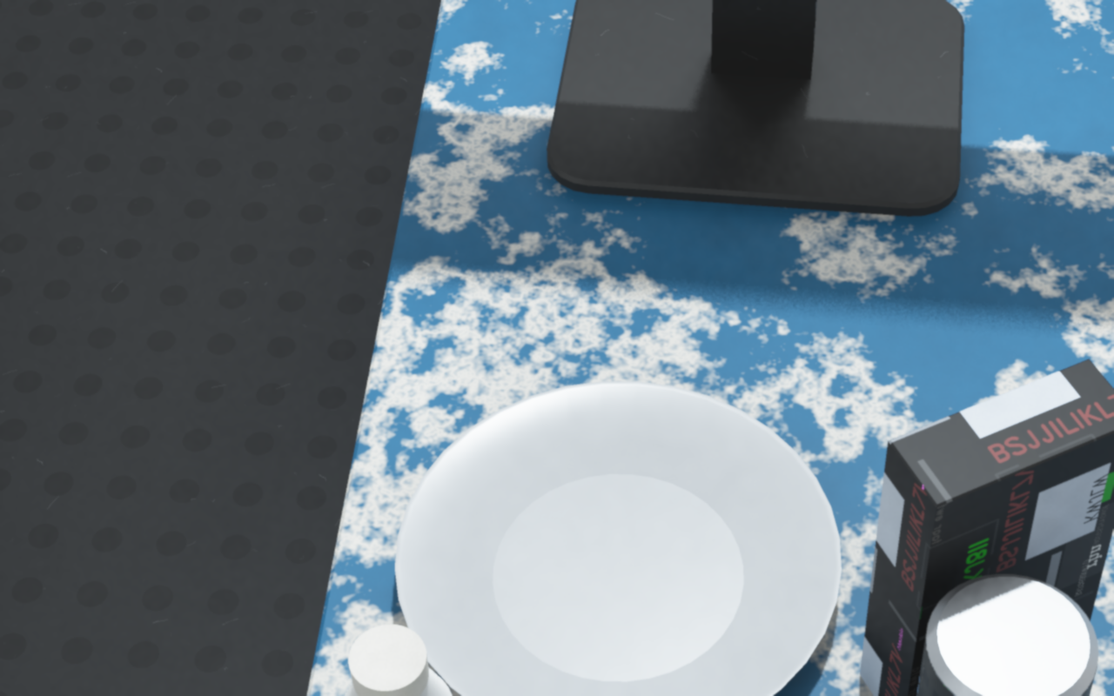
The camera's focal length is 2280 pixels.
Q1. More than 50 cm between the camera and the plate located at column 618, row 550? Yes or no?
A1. Yes

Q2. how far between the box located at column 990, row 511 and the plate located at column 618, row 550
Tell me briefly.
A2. 22.5 cm

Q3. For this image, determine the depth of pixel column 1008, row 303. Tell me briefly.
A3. I'd say 115.3 cm.

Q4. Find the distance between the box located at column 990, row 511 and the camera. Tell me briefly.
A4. About 88.4 cm.

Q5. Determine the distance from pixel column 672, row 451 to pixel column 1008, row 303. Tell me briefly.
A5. My estimate is 19.9 cm.

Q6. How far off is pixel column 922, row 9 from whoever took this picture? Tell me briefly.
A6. 128.3 cm, roughly.

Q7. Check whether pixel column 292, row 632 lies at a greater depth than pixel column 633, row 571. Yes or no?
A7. Yes

